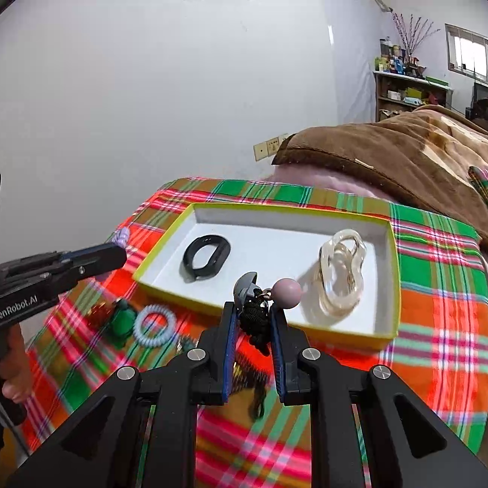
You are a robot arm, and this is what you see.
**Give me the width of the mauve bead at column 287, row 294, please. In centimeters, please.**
1.7 centimeters wide.

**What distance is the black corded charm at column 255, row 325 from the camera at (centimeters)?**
11.0 centimeters, roughly.

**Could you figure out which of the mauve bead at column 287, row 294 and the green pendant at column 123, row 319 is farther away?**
The green pendant is more distant.

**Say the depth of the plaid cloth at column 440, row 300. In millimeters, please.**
About 184 millimeters.

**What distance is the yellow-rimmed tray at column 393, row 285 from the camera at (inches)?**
Roughly 7.5 inches from the viewpoint.

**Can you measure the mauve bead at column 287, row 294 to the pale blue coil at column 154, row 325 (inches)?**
I'd say 7.3 inches.

